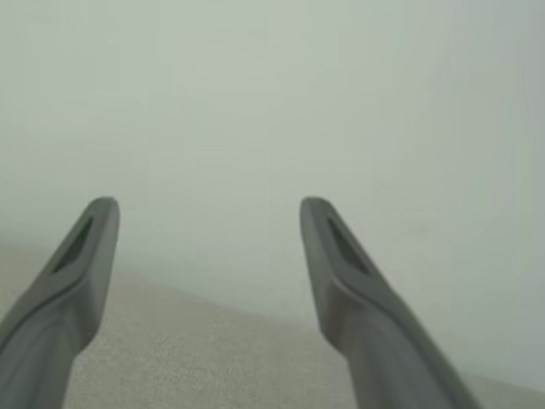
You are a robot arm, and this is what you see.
The spot at [282, 73] is how far from the camera in mm? No need to be exact. Answer in JSON. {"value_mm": 574}
Find the depth of the spot at [42, 315]. (Unit: mm) No need to be exact. Answer in JSON. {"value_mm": 70}
Estimate the camera's range to the spot at [64, 131]. (Unit: mm) No need to be exact. Answer in JSON. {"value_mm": 631}
Please compare the spot at [20, 270] and the spot at [246, 187] and say which is nearer to the camera. Answer in JSON. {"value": "spot at [20, 270]"}
Which one is closer up, the spot at [375, 308] or the spot at [514, 246]? Answer in JSON. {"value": "spot at [375, 308]"}
What is the Euclidean distance between the spot at [42, 315] and the spot at [20, 270] in mm? No need to be exact. Answer in JSON. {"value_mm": 452}
The spot at [64, 131] is how far from the spot at [375, 308] in mm? No need to be exact. Answer in JSON. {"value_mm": 647}
